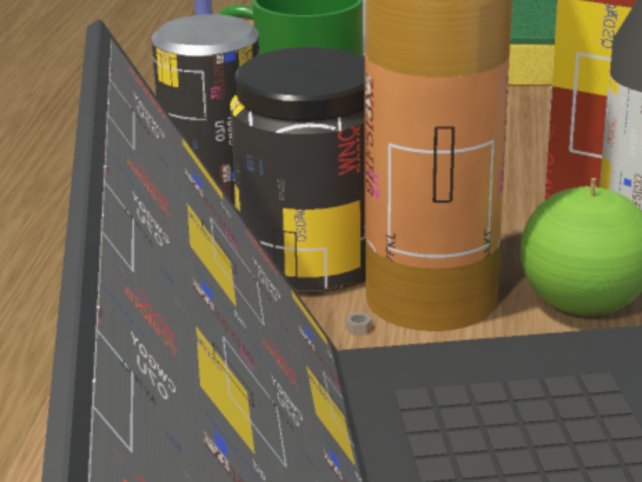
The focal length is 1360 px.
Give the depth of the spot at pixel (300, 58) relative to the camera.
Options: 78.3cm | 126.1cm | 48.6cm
78.3cm
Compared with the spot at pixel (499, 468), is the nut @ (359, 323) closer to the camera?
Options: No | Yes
No
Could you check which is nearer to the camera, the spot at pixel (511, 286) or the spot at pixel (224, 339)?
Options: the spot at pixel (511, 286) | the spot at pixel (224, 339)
the spot at pixel (224, 339)
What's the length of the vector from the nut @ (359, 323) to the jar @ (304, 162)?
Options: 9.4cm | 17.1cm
9.4cm
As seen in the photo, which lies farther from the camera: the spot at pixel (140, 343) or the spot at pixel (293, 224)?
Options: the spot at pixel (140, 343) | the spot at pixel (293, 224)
the spot at pixel (293, 224)
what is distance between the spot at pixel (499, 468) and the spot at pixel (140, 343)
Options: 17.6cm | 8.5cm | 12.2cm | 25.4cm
25.4cm
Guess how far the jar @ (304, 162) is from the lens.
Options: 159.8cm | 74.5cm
74.5cm
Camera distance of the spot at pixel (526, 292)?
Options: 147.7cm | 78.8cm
78.8cm
